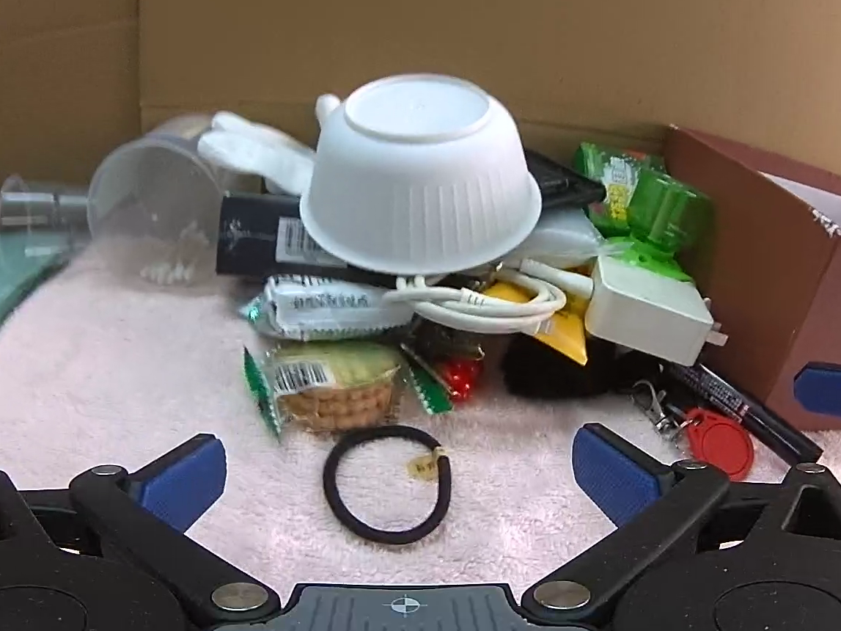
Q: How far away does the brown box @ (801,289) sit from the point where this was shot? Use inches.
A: 7.5
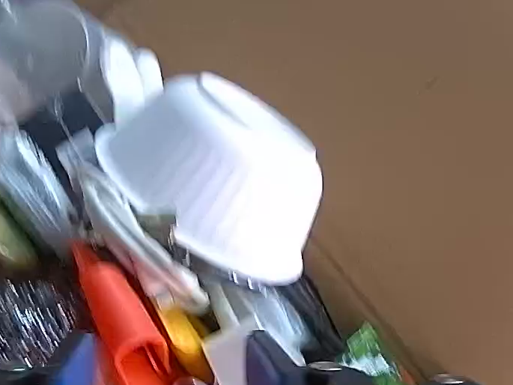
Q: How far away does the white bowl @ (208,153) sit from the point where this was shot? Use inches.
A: 8.0
